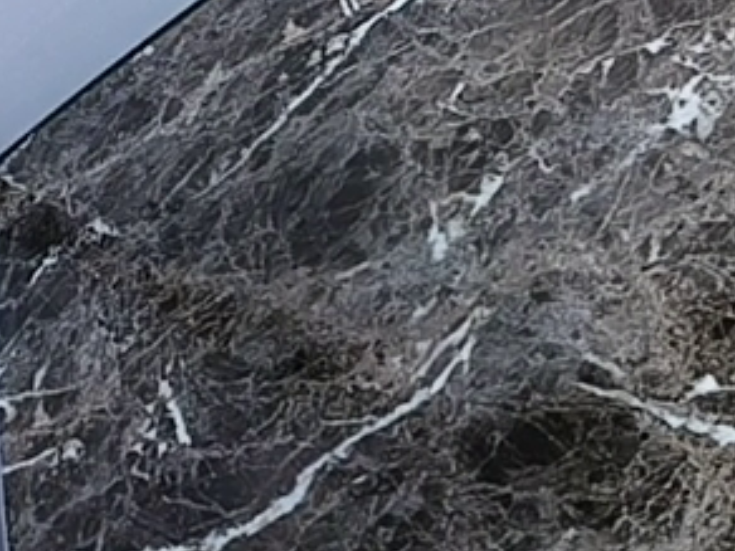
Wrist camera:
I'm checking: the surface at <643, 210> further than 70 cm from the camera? no
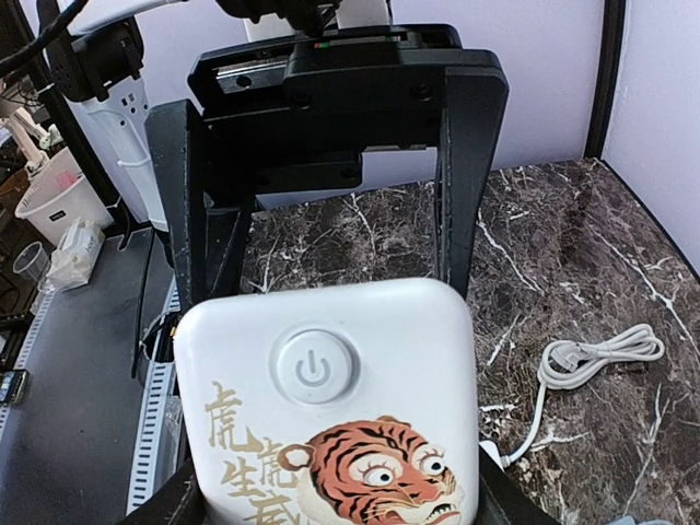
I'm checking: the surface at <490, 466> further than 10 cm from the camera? no
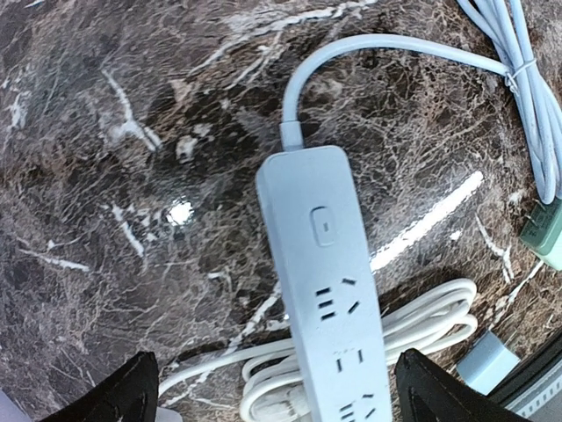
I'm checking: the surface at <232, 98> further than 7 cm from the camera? yes
